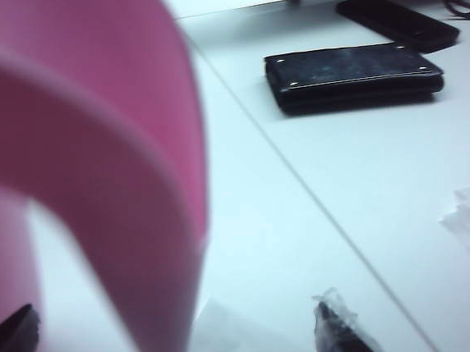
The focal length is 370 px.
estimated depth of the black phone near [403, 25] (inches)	19.7
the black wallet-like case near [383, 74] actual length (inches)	6.8
